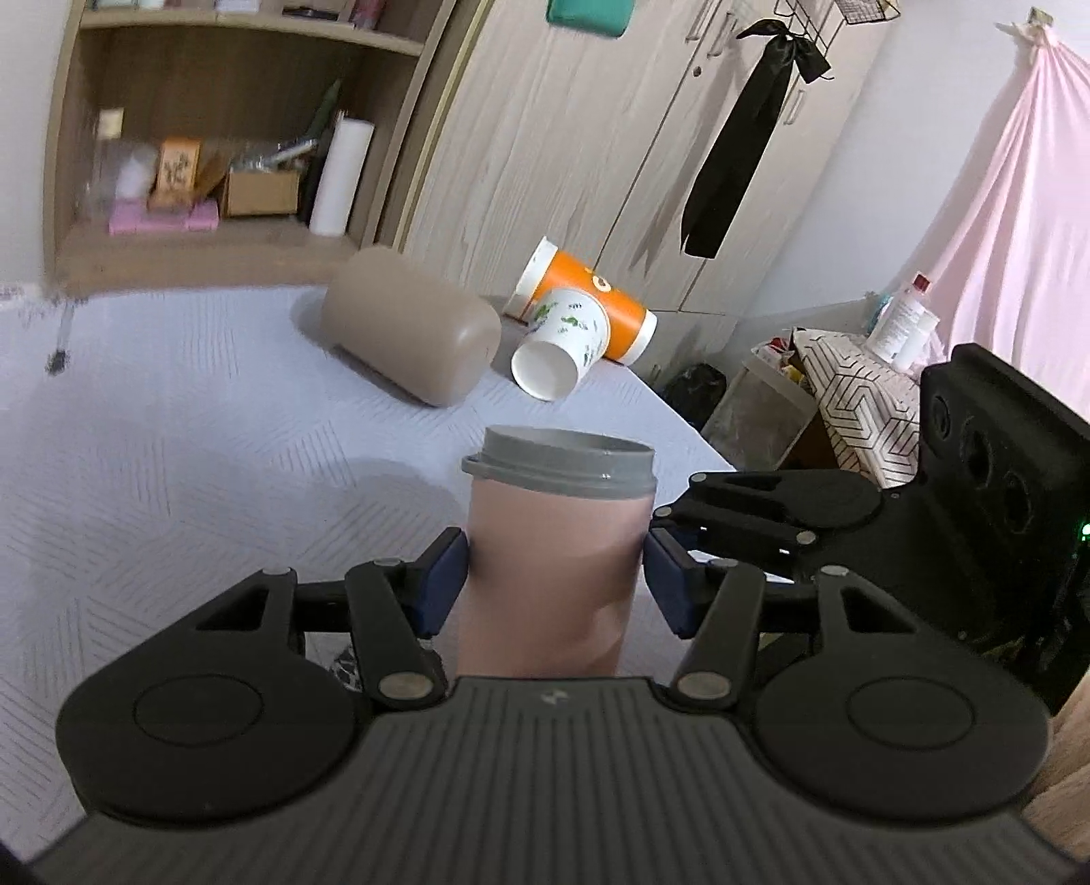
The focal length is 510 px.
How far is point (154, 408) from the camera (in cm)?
22.2
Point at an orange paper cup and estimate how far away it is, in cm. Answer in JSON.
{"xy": [550, 268], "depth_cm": 44.8}
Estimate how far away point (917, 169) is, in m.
0.988
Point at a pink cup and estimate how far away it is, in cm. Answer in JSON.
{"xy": [562, 502], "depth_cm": 13.2}
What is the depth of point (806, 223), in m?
1.268
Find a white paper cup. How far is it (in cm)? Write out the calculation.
Location: (565, 342)
Edges: (531, 331), (595, 362)
Size in the image = sqrt((595 - 531)^2 + (362 - 331)^2) = 71 px
Real size ≈ 5.6 cm
Depth = focal length * real size / size in the image = 510 * 5.6 / 71 = 40.2 cm
